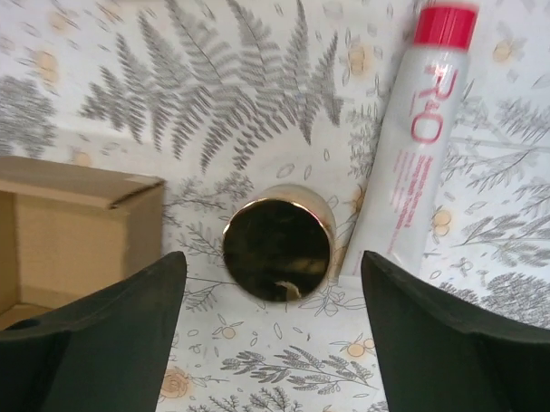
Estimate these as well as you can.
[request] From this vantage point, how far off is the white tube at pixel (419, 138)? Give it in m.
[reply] Around 0.18 m.
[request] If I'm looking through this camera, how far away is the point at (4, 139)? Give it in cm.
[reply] Around 22 cm.
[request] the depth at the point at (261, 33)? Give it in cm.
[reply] Around 20 cm.
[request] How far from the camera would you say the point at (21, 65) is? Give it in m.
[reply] Around 0.21 m.
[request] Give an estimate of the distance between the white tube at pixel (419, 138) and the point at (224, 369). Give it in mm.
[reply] Around 203 mm.
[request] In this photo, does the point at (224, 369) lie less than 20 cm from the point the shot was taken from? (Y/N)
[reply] N.
